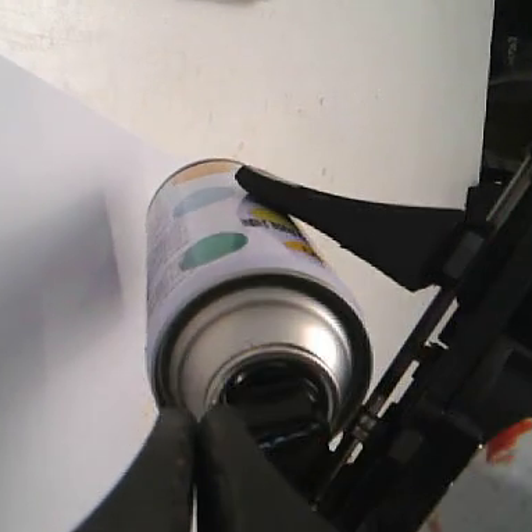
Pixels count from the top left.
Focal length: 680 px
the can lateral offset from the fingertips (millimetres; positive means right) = 12
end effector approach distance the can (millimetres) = 40
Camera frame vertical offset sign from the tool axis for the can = up
